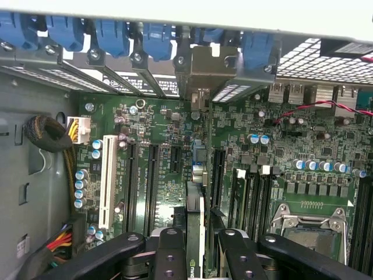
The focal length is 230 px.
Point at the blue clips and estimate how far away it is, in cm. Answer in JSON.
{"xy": [110, 32], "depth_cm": 9.0}
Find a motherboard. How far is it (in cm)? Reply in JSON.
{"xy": [169, 125], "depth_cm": 21.7}
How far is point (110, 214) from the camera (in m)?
0.213
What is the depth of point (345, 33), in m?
0.067
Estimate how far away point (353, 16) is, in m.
0.066
